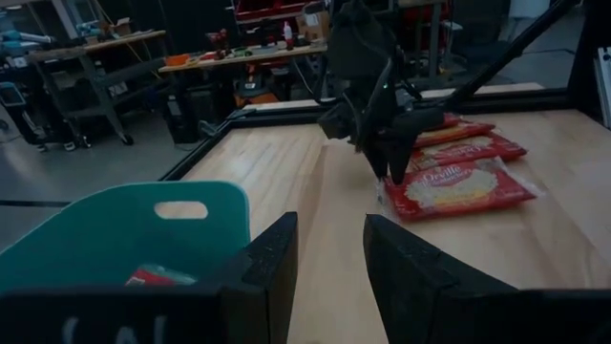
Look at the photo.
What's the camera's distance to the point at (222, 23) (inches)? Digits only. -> 149
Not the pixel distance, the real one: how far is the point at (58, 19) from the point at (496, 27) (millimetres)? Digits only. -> 5525
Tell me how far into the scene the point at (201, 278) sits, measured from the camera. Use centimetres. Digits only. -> 36
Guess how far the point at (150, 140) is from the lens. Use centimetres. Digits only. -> 339
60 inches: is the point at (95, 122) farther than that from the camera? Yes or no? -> yes
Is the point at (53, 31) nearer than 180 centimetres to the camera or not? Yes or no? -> no
